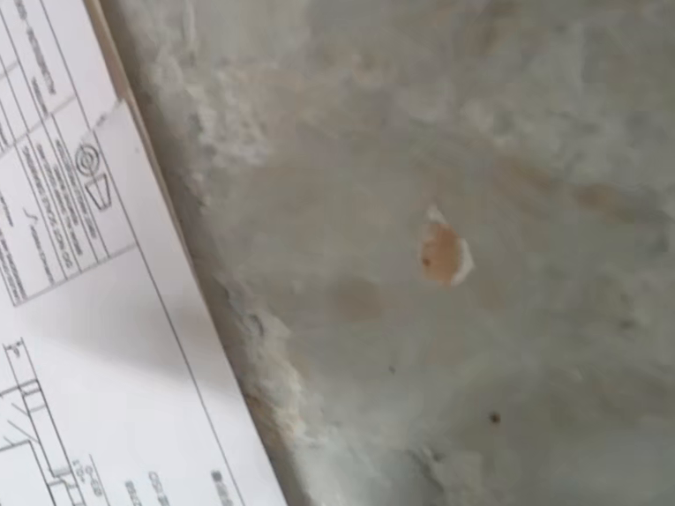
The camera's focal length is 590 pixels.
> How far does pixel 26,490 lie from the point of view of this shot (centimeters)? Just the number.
13.2
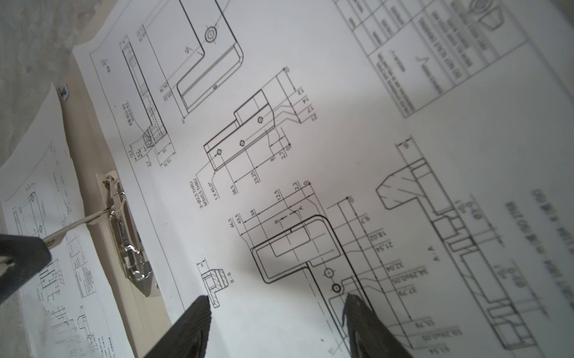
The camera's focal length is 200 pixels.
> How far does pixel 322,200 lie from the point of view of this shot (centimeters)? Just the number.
10.1
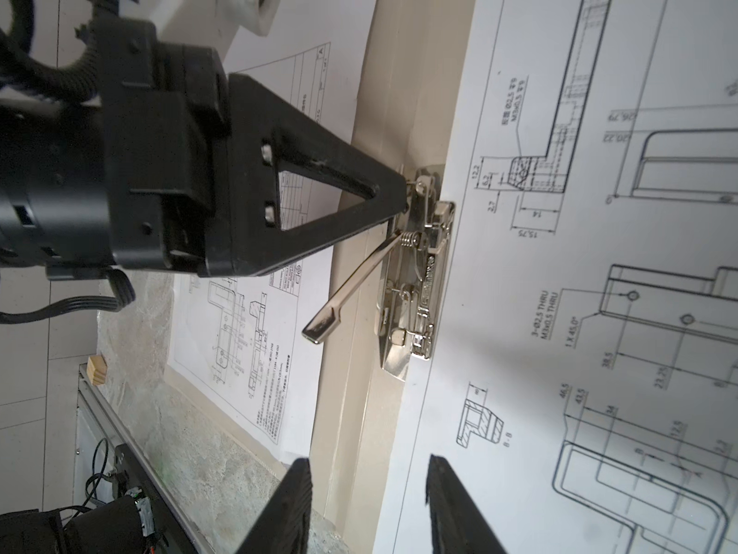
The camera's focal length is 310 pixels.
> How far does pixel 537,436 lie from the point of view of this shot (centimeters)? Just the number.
12.7
